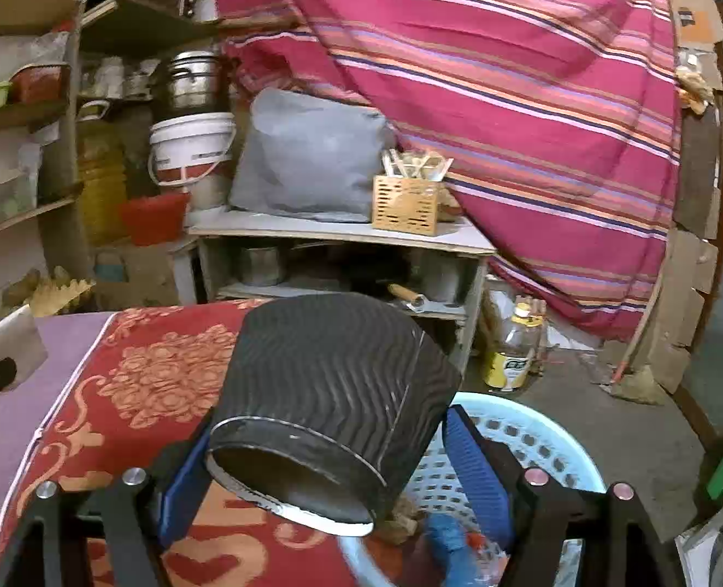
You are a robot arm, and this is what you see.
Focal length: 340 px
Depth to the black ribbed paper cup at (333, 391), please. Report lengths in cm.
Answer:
8.9 cm
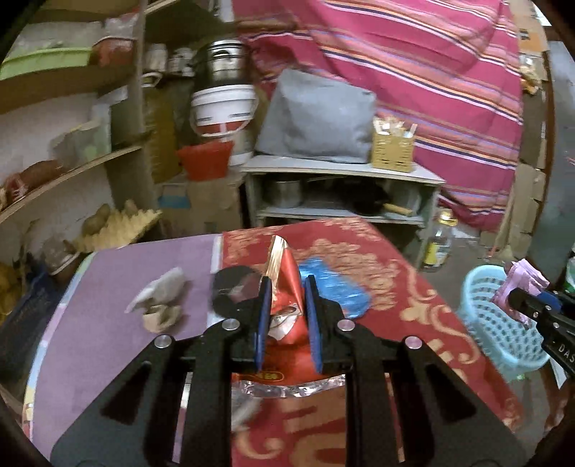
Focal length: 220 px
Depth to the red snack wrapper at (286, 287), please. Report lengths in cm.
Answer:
11.0 cm
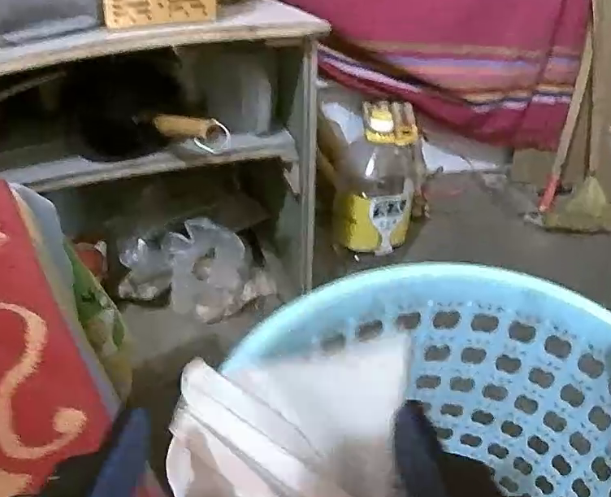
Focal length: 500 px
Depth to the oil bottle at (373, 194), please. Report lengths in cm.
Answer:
101.4 cm
